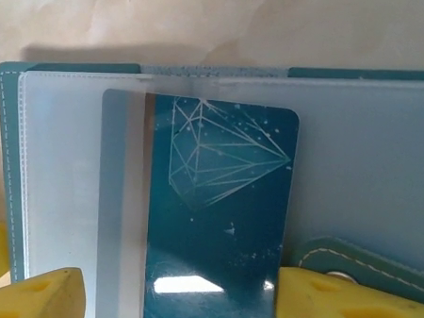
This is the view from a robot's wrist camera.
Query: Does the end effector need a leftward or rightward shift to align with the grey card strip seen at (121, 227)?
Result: left
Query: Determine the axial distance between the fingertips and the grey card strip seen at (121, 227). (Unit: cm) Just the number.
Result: 2
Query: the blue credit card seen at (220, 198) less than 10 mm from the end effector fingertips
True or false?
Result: false
